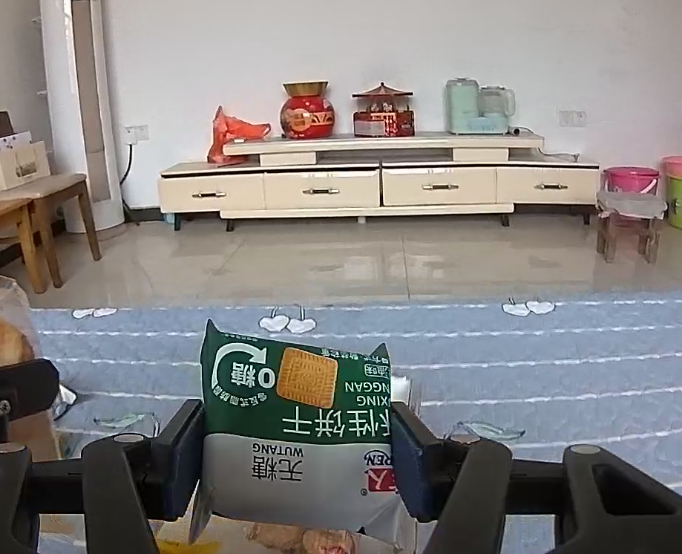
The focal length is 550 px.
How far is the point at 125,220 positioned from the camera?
10.601ft

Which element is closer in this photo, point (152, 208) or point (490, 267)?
point (490, 267)

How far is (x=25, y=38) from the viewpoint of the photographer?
261.2 cm

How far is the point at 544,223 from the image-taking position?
2.872 metres

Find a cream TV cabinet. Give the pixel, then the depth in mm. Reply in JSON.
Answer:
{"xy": [377, 182], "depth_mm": 2860}

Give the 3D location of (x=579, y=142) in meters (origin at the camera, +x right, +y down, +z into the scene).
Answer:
(1.351, -0.749, 2.894)

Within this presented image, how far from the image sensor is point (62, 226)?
119.00 inches

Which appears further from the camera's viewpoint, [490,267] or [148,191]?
[148,191]

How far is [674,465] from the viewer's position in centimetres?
37.0

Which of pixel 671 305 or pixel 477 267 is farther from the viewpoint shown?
pixel 477 267

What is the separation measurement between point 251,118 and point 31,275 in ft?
4.899

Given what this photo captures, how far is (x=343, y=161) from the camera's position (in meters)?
2.908

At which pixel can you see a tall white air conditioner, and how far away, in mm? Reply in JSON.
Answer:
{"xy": [80, 85], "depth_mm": 2719}

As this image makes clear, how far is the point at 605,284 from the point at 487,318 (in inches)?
67.41

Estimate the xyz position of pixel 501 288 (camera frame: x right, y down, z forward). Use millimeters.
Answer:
(631, 44, 2146)

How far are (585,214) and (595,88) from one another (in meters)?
0.715

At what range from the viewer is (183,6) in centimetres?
282.2

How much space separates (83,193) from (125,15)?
1.177 meters

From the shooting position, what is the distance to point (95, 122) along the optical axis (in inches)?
112.21
